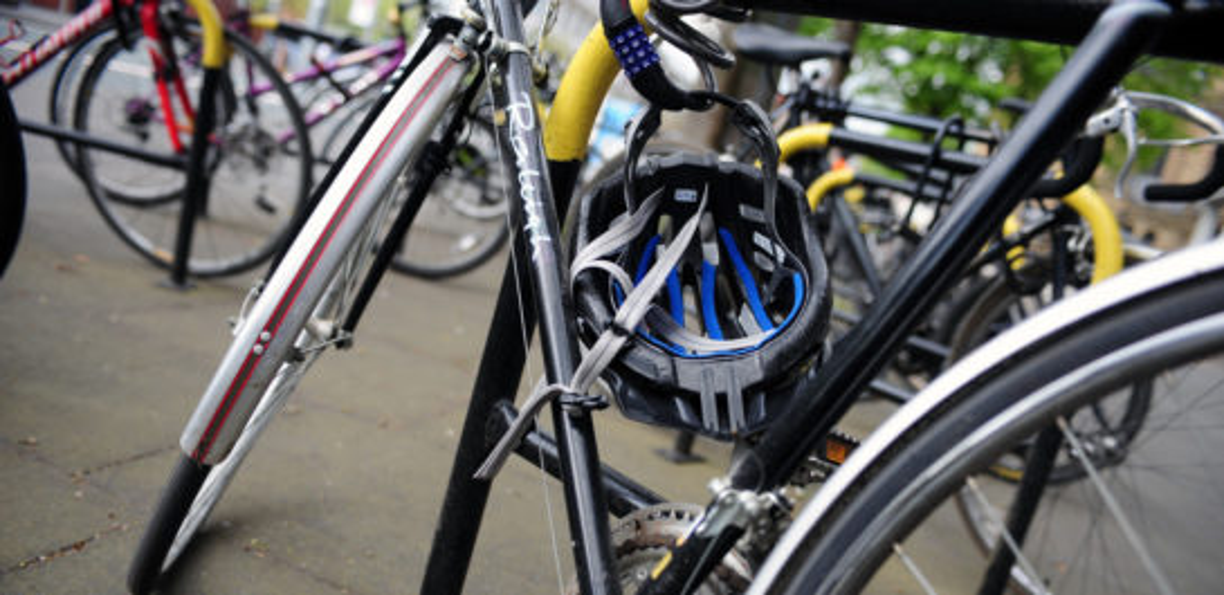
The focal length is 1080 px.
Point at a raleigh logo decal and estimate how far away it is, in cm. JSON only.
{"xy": [526, 171], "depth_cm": 88.0}
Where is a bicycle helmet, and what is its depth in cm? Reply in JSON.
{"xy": [706, 290], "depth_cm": 93.0}
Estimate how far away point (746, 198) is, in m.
0.919
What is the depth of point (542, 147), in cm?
89.2
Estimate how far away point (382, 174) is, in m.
0.946
